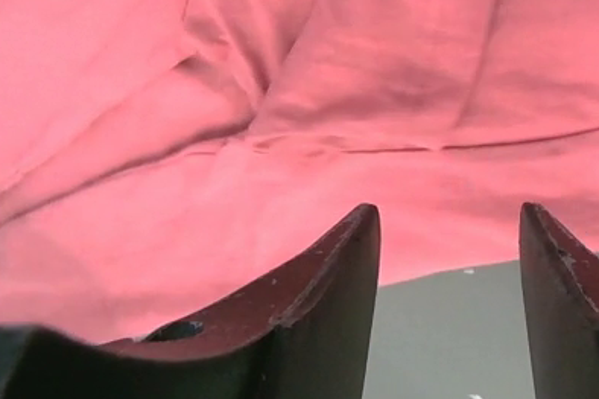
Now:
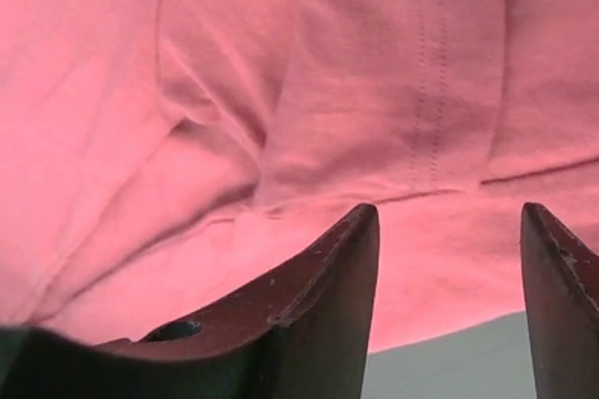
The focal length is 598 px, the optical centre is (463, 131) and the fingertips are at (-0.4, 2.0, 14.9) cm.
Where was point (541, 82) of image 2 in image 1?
[508, 71]
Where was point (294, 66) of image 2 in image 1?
[313, 22]
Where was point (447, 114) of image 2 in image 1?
[430, 83]
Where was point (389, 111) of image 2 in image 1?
[384, 73]
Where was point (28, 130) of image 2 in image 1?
[34, 41]
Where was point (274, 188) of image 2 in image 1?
[271, 121]
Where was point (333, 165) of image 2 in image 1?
[327, 109]
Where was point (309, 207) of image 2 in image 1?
[293, 146]
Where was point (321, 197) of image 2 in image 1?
[311, 135]
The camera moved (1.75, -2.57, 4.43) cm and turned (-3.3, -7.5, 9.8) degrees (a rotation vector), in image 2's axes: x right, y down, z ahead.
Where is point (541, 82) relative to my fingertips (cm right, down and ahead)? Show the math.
Match in image 1: (508, 71)
Lens distortion: small
Corrected for the turn = (508, 71) rotated by (3.3, 7.5, -9.8) degrees = (574, 21)
Shift in y = 21 − 82 = -61 px
Pixels from centre = 21 − 131 = -110 px
Depth = (focal length × move down − pixels from centre × move ahead) ÷ shift = (598 × (-2.57) − (-110) × 4.43) ÷ (-61) = (-1536.86 − (-487.3)) ÷ (-61) = -1049.56 ÷ (-61) = 17.2 cm
Right of the camera = (x − centre x) × depth ÷ focal length = (541 − 463) × 17.2 ÷ 598 = 2.2 cm
Down from the camera = (y − centre y) × depth ÷ focal length = (82 − 131) × 17.2 ÷ 598 = -1.4 cm
Offset = (right, down, depth) − fingertips = (2.2, -1.4, 17.2) − (-0.4, 2.0, 14.9) = (2.6, -3.4, 2.3) cm
Is that point where the fingertips would close? no
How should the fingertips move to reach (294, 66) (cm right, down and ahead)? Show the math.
Match in image 1: (313, 22)
Lens distortion: small
Corrected for the turn = (313, 22) rotated by (3.3, 7.5, -9.8) degrees = (374, 10)
Shift in x = 374 − 294 = 80 px
Pixels from centre = 374 − 463 = -89 px
Depth = (focal length × move right − pixels from centre × move ahead) ÷ shift = (598 × 1.75 − (-89) × 4.43) ÷ 80 = (1046.5 − (-394.27)) ÷ 80 = 1440.77 ÷ 80 = 18.0 cm
Right of the camera = (x − centre x) × depth ÷ focal length = (294 − 463) × 18.0 ÷ 598 = -5.1 cm
Down from the camera = (y − centre y) × depth ÷ focal length = (66 − 131) × 18.0 ÷ 598 = -2.0 cm
Offset = (right, down, depth) − fingertips = (-5.1, -2.0, 18.0) − (-0.4, 2.0, 14.9) = (-4.7, -4.0, 3.1) cm
Is that point where the fingertips would close? no
